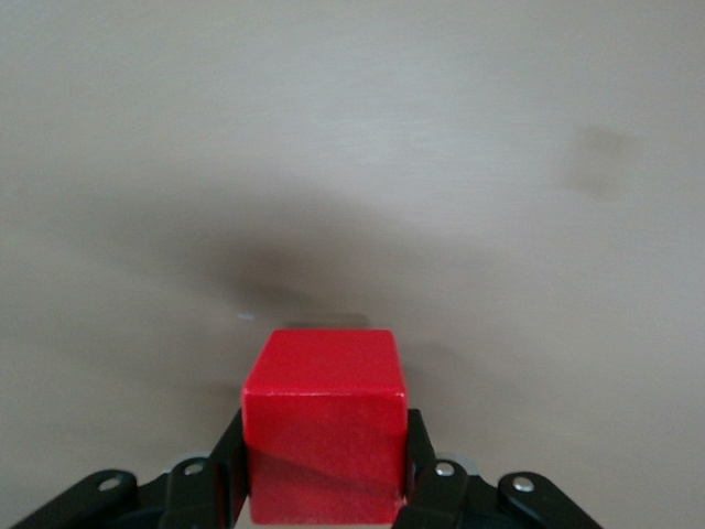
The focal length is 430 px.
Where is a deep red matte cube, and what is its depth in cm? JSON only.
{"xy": [324, 391], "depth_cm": 12.4}
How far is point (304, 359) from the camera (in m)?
0.14
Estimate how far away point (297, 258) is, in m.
0.18
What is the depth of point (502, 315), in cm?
18.6
